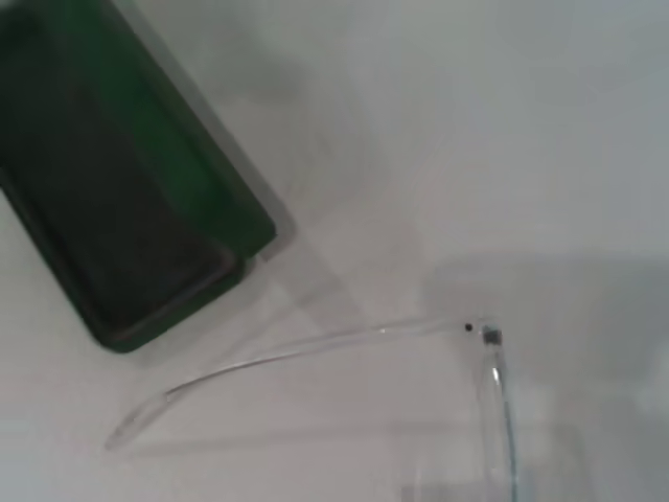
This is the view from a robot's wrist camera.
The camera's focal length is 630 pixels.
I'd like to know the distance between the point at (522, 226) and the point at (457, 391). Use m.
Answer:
0.078 metres
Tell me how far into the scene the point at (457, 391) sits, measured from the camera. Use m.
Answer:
0.249 metres
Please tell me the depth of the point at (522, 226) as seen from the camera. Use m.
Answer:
0.275 metres
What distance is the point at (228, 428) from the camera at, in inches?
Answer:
9.4 inches
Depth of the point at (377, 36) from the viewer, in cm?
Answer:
30.6 centimetres
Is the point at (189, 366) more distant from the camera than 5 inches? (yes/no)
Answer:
yes
